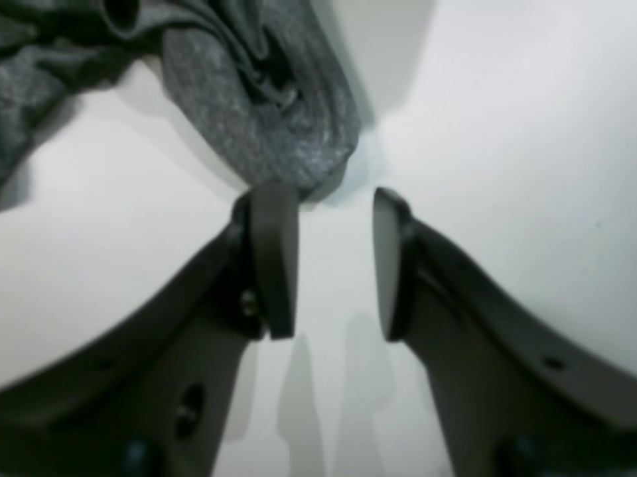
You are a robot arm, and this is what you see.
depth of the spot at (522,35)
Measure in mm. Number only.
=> 202
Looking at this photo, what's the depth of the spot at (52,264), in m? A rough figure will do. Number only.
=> 0.17
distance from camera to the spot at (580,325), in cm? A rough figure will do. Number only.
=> 20
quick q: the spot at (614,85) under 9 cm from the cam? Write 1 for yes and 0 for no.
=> 0
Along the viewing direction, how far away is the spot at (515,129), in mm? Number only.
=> 198
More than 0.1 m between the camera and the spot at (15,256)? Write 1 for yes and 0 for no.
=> 1
